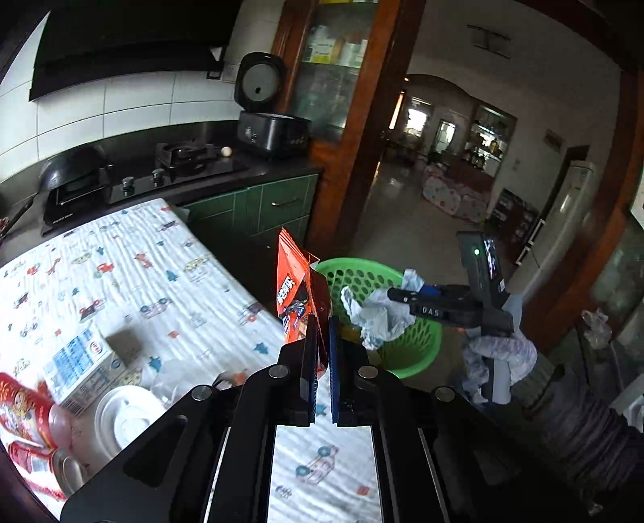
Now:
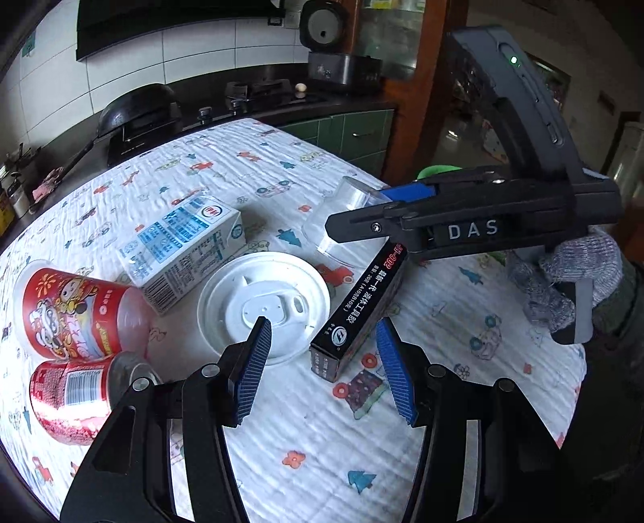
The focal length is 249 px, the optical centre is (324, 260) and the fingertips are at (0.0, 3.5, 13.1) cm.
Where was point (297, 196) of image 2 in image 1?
[170, 318]
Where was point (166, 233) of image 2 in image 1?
[69, 362]
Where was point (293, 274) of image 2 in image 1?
[152, 406]
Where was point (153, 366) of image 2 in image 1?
[76, 457]
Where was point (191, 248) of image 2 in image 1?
[84, 380]
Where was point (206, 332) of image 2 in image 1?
[102, 439]
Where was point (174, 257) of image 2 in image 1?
[74, 386]
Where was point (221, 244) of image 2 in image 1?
[105, 373]
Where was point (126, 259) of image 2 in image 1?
[48, 377]
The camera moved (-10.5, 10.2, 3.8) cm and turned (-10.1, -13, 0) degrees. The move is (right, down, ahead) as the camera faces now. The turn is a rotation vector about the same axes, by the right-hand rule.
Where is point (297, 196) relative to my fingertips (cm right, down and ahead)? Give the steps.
In image 1: (170, 318)
Lens distortion: too large to triangulate
Estimated depth ≈ 29.2 cm
Right of the camera ≈ -3.3 cm
Down from the camera ≈ -7.7 cm
Offset = (right, down, depth) - fingertips = (-3.3, -7.7, 29.2) - (0.0, 3.5, 13.1) = (-3.3, -11.2, 16.1) cm
Between the fingers? no
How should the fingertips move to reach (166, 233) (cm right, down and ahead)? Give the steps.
In image 1: (69, 362)
Lens distortion: too large to triangulate
Estimated depth ≈ 17.8 cm
Right of the camera ≈ -13.3 cm
Down from the camera ≈ -2.2 cm
Offset = (right, down, depth) - fingertips = (-13.3, -2.2, 17.8) - (0.0, 3.5, 13.1) = (-13.3, -5.7, 4.7) cm
Between the fingers? no
